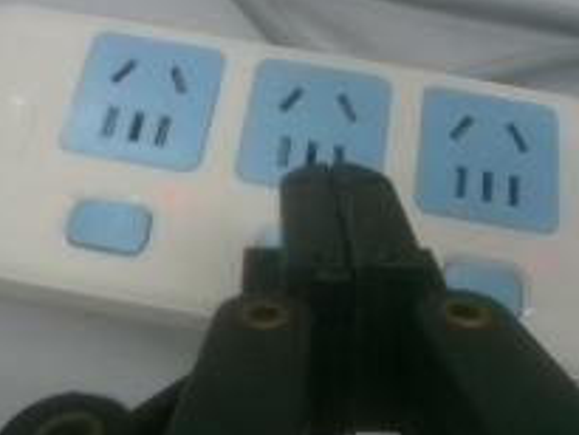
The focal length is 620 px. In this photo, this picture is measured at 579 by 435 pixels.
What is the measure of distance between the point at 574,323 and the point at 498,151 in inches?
1.67

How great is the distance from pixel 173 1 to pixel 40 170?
81 millimetres

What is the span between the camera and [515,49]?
0.635 feet

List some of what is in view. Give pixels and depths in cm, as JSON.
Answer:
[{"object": "glossy strip", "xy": [4, 159], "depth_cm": 14.0}]

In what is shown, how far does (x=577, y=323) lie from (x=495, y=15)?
0.10 m

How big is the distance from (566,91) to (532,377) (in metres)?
0.15

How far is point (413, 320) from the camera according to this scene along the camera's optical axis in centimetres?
7.3

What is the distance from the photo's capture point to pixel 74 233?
136mm

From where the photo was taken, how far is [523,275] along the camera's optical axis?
13.9 centimetres

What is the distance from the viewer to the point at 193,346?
159 millimetres

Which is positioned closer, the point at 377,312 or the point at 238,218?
the point at 377,312

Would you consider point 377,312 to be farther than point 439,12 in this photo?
No

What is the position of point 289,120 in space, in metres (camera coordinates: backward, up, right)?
(-0.147, 0.024, 0.000)

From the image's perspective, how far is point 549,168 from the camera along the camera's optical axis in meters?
0.15

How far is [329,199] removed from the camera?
9.9 cm

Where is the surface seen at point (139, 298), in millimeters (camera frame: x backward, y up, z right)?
(-133, -17, -32)

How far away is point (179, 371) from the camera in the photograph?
0.16 metres

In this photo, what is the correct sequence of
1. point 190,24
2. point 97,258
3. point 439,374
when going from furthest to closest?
point 190,24, point 97,258, point 439,374
